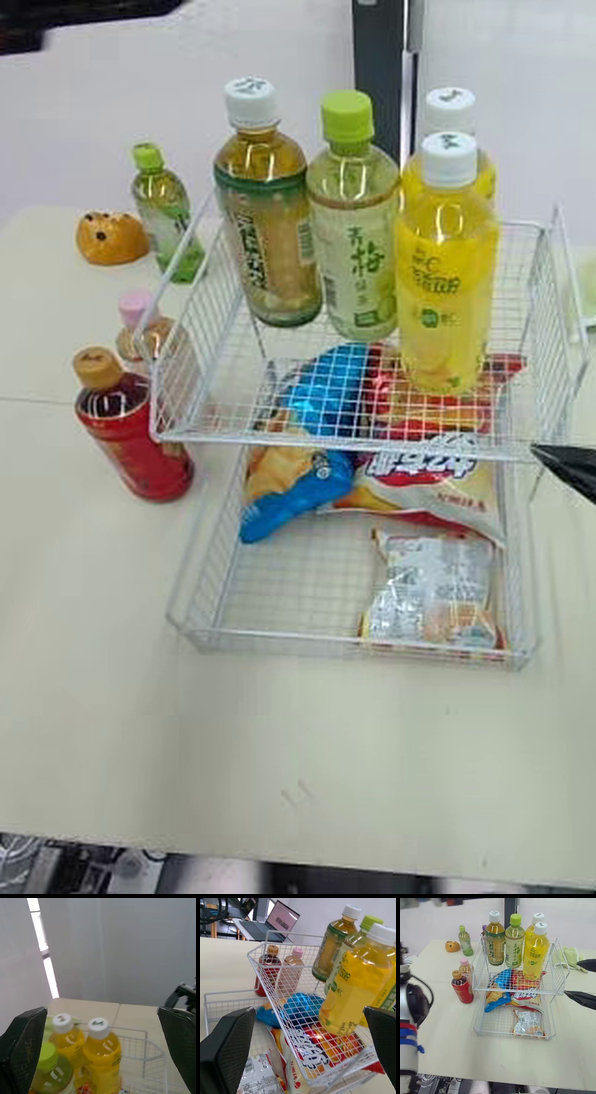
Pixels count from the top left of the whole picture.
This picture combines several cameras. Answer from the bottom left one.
Which has more distance from the camera: the yellow bottles at [100, 1051] or pixel [14, 1026]?
Answer: That would be the yellow bottles at [100, 1051].
Find which of pixel [26, 1068] and pixel [116, 1062] lies farther from the camera.
Answer: Pixel [116, 1062] lies farther out.
Looking at this photo, is pixel [52, 943] or pixel [33, 1042] farther from where the picture was taken?
Answer: It's pixel [52, 943].
please estimate depth for pixel [98, 1048]
Use m. Roughly is fine.
Answer: 0.23 m, roughly.
Depth estimate for pixel [108, 906], please. Use m. Roughly is fine.
Answer: Somewhere near 0.88 m.
How far apart are pixel [26, 1068] and pixel [14, 1026] in real space, point to point, in m? Roughly is fine.
Answer: About 0.02 m apart.
Kindly provide the distance between pixel [33, 1042] and the yellow bottles at [100, 1051]. Use m. Roughly is fine.
Answer: About 0.17 m apart.
